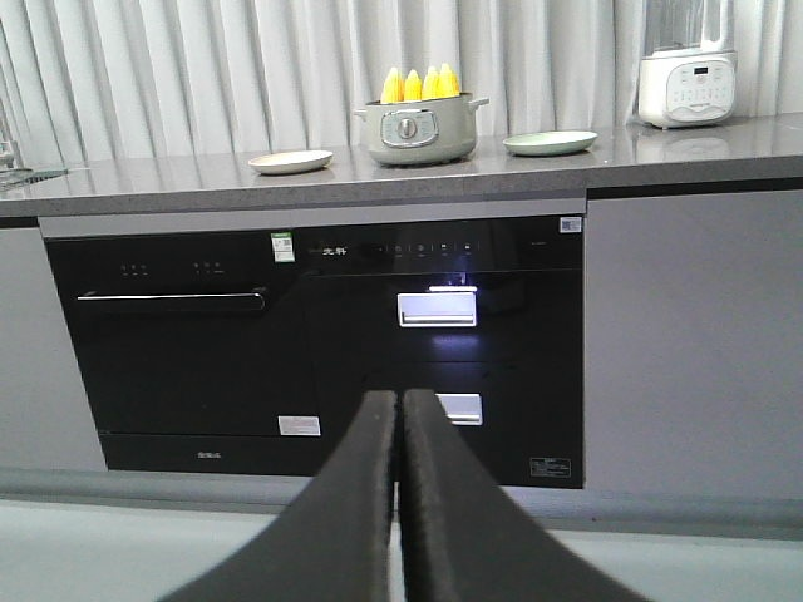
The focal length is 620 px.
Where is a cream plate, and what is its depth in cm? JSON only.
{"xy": [291, 161], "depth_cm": 149.8}
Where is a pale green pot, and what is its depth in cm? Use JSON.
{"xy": [417, 132], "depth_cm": 126.1}
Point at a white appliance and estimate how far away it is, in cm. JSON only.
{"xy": [686, 84], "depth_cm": 143.4}
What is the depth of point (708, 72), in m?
1.42
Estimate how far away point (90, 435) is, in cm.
157.5
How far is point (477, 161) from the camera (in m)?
1.33
